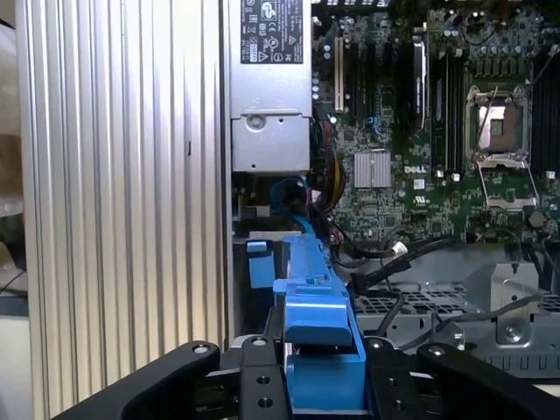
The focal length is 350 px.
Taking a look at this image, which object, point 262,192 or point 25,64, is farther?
point 25,64

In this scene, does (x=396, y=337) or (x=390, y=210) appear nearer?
(x=396, y=337)

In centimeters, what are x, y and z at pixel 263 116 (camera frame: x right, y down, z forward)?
(-1.3, -7.8, 27.8)

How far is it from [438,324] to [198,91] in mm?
384

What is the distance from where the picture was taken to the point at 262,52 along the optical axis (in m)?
0.27

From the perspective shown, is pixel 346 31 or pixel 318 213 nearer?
pixel 318 213

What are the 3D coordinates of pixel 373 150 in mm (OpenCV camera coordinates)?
(112, -77, 419)

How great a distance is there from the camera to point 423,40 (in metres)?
0.35

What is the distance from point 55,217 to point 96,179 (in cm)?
7.5

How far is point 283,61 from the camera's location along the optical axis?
0.27 metres

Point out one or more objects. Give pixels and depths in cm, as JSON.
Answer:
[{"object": "perforated grey cage", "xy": [437, 306], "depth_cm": 37.8}, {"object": "blue carrier", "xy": [317, 325], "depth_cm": 10.7}]

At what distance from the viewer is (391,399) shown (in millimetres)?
86

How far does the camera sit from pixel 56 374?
45.7 centimetres

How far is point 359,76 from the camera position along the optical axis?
16.26 inches

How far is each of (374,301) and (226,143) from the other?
252 millimetres

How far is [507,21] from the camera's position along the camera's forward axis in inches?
16.06

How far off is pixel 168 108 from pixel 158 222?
0.15 metres

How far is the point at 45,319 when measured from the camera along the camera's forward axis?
0.46 meters
